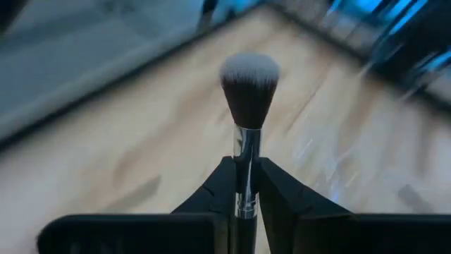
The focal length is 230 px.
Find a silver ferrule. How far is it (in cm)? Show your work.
Pixel: (246, 144)
Endpoints: (244, 218), (247, 129)
Size in the image = sqrt((247 - 244)^2 + (218 - 129)^2) = 89 px
True size: about 3.8 cm
Distance from the camera = focal length * true size / size in the image = 230 * 3.8 / 89 = 9.8 cm
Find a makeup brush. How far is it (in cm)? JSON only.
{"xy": [249, 69], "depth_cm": 8.3}
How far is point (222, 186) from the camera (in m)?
0.07
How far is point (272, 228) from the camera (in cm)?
7.9
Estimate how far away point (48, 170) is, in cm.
27.3
